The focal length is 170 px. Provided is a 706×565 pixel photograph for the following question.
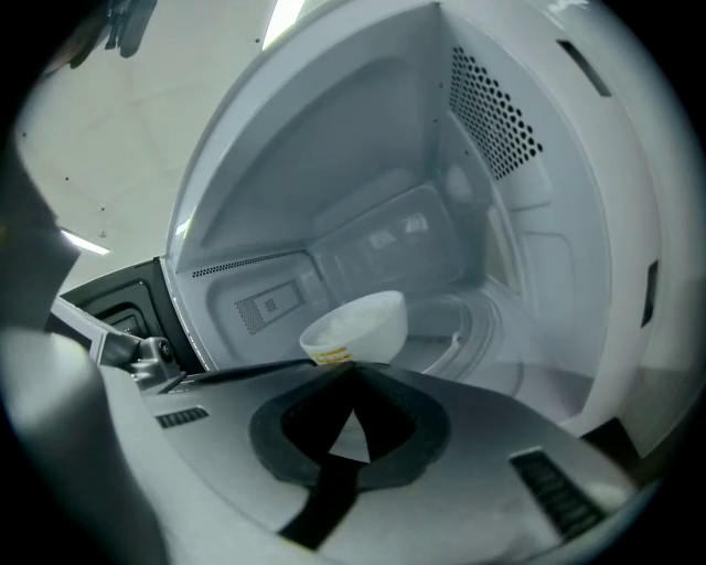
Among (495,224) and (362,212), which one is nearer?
(495,224)

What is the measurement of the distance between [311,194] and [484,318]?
0.662 ft

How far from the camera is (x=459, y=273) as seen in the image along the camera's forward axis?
25.6cm

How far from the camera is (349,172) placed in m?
0.139

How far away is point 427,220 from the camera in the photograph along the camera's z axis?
0.840 ft

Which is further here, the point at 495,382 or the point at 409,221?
the point at 409,221

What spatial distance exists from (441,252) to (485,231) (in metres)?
0.163

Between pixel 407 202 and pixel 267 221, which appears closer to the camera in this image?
pixel 267 221

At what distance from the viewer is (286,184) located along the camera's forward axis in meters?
0.113

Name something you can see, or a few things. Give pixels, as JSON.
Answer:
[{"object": "bowl", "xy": [355, 323]}]

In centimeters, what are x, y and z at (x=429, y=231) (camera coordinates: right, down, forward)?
(12.7, -8.0, 26.0)

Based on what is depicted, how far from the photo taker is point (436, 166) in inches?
6.34

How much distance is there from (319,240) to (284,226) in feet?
0.451

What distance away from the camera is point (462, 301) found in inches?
6.79

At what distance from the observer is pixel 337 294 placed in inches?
14.42

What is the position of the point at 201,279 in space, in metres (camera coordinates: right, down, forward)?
(-0.180, 0.001, 0.155)

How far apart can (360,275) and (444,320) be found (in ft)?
0.669

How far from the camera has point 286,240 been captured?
0.808 ft
